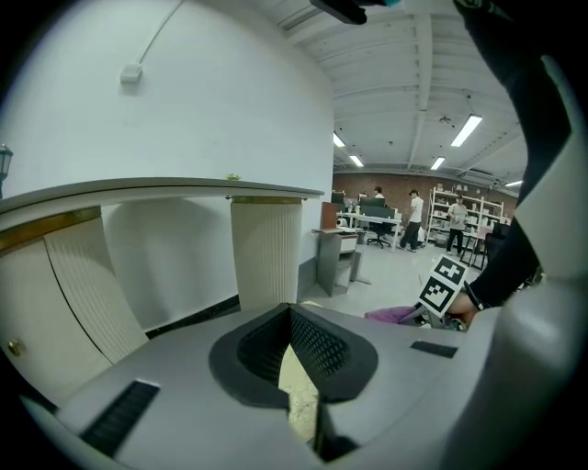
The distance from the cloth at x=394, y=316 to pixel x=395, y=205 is 612.6 cm.
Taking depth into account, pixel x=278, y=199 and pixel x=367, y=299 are 154.4 cm apart.
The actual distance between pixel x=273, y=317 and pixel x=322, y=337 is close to 3.5 cm.
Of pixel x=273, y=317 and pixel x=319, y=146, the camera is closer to pixel x=273, y=317.
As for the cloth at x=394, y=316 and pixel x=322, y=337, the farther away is the cloth at x=394, y=316.
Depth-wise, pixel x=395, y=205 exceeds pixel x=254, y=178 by 389.2 cm.
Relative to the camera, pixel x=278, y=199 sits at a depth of 41.8 cm.
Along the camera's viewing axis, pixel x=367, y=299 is 135.7 cm out.
